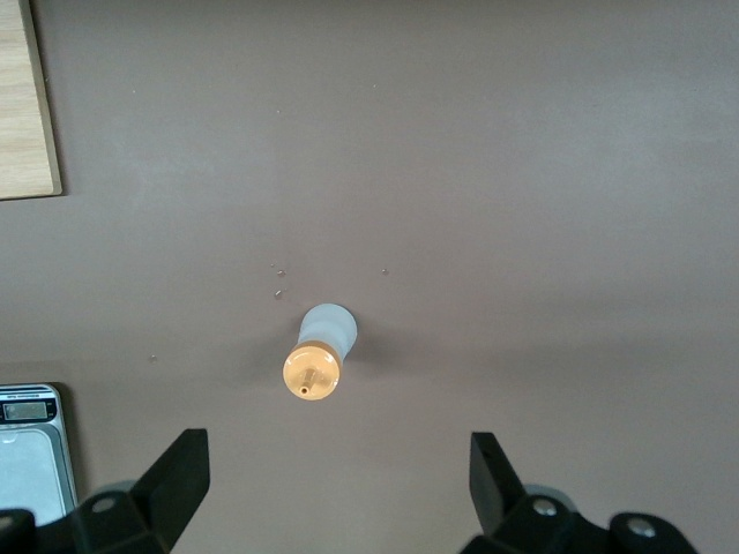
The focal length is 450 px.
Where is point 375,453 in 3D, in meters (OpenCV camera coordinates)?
(0.005, 0.234, 0.599)

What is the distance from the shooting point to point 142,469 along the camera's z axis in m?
0.610

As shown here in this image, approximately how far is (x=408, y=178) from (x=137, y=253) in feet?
1.165

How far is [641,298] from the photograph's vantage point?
1.838ft

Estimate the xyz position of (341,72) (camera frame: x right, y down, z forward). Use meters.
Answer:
(-0.037, -0.247, 0.530)

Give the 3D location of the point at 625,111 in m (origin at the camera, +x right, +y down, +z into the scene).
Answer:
(0.302, -0.200, 0.529)

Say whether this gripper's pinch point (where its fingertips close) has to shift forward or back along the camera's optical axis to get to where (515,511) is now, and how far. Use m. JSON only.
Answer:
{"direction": "back", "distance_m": 0.059}

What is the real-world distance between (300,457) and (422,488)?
6.69 inches

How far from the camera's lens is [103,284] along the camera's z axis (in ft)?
1.884

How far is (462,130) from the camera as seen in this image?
1.760 ft

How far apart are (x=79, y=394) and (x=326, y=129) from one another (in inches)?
18.93

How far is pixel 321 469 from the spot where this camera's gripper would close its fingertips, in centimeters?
48.7

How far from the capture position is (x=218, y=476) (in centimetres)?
60.9

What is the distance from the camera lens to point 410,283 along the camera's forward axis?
0.564 meters

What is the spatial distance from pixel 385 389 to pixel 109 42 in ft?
1.792

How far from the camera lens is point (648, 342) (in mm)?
568

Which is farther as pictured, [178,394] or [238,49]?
[178,394]

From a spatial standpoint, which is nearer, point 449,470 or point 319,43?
point 319,43

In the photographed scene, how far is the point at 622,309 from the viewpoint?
22.17 inches

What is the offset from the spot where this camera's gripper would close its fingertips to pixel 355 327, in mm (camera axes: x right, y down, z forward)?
(-11, 1, 403)

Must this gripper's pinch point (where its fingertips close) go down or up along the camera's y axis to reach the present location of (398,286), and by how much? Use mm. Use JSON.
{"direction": "up", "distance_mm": 50}

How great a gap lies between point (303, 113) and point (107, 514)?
19.88 inches

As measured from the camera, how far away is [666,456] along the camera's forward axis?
0.590 meters

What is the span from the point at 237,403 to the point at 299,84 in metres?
0.414

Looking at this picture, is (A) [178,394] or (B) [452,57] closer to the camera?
(B) [452,57]
